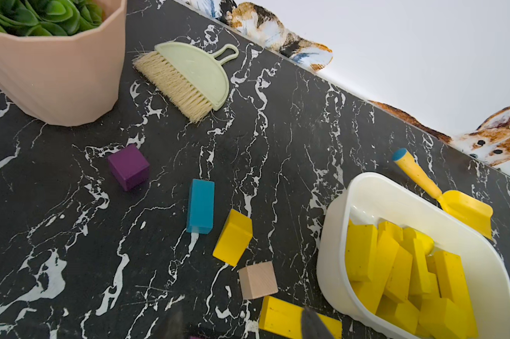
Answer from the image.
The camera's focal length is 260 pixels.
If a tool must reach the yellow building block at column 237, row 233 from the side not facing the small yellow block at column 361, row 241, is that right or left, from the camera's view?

left

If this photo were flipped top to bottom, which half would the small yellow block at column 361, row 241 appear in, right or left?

right

